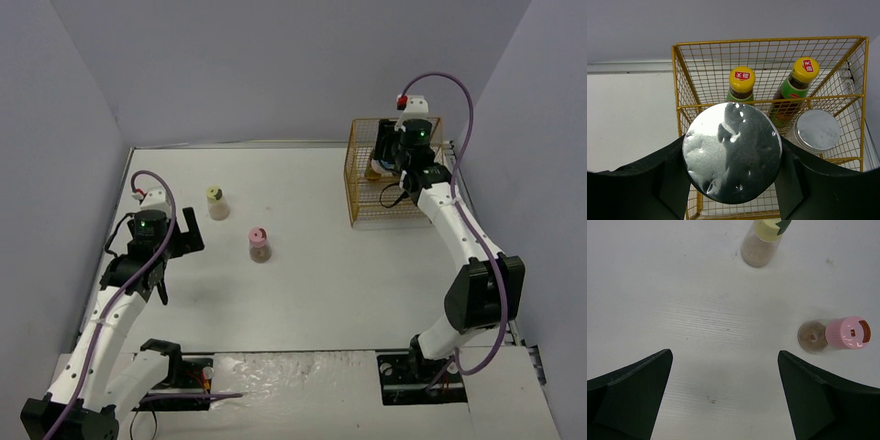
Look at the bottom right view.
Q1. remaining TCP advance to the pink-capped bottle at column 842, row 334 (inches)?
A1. 2.7 in

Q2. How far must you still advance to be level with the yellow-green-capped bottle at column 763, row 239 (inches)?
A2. 7.7 in

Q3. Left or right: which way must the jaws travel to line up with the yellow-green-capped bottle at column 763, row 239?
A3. right

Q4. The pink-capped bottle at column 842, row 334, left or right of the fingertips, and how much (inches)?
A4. 6.1 in right

